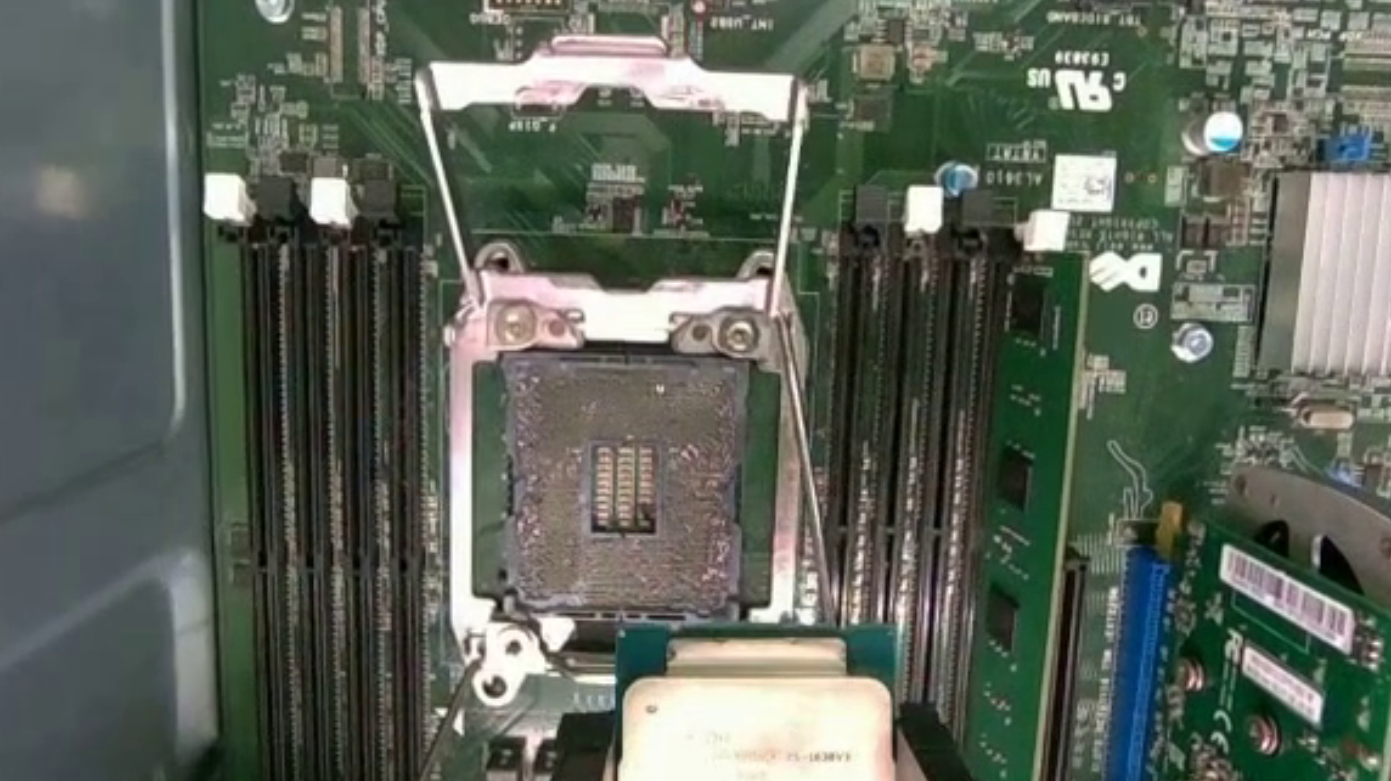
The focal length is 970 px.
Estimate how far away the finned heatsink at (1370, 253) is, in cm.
19.9
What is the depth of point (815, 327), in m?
0.204
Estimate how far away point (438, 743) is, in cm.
21.5
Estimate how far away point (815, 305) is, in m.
0.204
